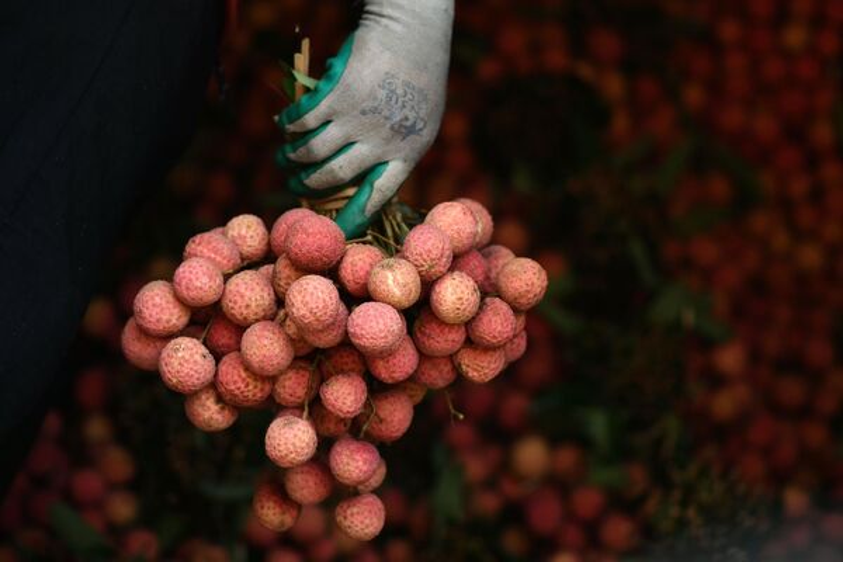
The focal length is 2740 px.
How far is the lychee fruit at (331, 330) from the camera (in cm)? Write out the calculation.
Opposite edges: (306, 342), (348, 309)
Actual size ≈ 3.1 cm
Size in pixels = √((348 − 306)² + (342 − 309)²) = 53 px
Depth = focal length × actual size / size in pixels = 2740 × 3.1 / 53 = 160.3 cm
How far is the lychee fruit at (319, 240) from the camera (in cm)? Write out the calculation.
Opposite edges: (284, 243), (346, 243)
Actual size ≈ 3.6 cm
Size in pixels = 346 − 284 = 62 px
Depth = focal length × actual size / size in pixels = 2740 × 3.6 / 62 = 159.1 cm
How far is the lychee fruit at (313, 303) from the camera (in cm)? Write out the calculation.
Opposite edges: (313, 274), (313, 331)
Actual size ≈ 3.3 cm
Size in pixels = 331 − 274 = 57 px
Depth = focal length × actual size / size in pixels = 2740 × 3.3 / 57 = 158.6 cm
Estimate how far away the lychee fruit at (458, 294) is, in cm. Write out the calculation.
Opposite edges: (455, 271), (455, 324)
Actual size ≈ 3.1 cm
Size in pixels = 324 − 271 = 53 px
Depth = focal length × actual size / size in pixels = 2740 × 3.1 / 53 = 160.3 cm
